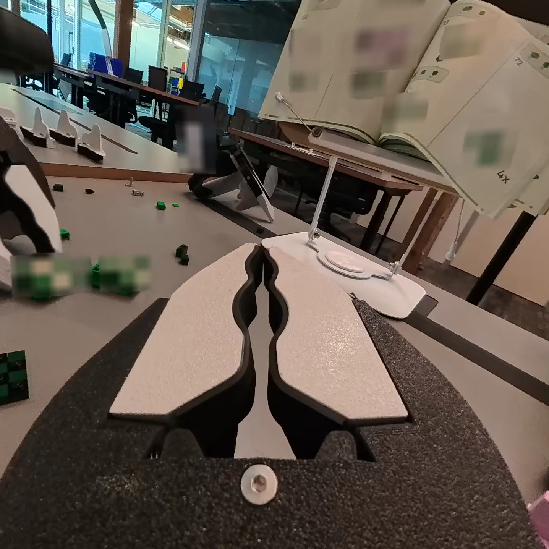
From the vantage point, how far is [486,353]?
36.0 cm

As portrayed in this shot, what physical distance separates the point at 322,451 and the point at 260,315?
236mm

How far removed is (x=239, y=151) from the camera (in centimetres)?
53.7

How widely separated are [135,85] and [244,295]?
3.494 m

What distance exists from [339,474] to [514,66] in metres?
0.443

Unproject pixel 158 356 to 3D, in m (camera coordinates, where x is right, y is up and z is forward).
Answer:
(-0.029, -0.020, 0.075)

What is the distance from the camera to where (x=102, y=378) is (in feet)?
0.226

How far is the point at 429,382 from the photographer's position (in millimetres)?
72

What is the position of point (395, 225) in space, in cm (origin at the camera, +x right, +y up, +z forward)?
(140.9, 57.0, 369.3)

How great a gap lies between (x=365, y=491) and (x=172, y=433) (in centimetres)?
3.6

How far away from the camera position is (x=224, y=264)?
11.0cm

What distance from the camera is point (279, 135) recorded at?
476.2cm

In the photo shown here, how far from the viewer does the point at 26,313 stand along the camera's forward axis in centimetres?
20.9

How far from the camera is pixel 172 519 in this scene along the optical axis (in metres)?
0.045

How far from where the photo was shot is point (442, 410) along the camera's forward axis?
2.62 inches

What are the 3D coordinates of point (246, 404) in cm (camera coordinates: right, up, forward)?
(-0.7, -3.2, 7.6)

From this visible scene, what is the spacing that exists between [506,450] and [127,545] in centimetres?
28.3
